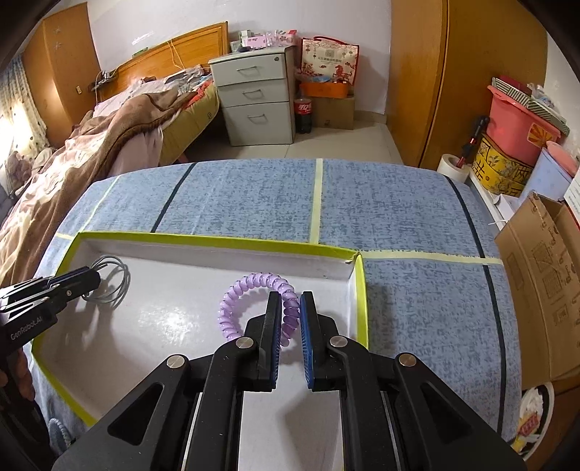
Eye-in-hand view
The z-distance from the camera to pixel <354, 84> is 118 cm.
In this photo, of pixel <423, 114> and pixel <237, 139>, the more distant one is pixel <237, 139>.
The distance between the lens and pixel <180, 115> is 79 cm.
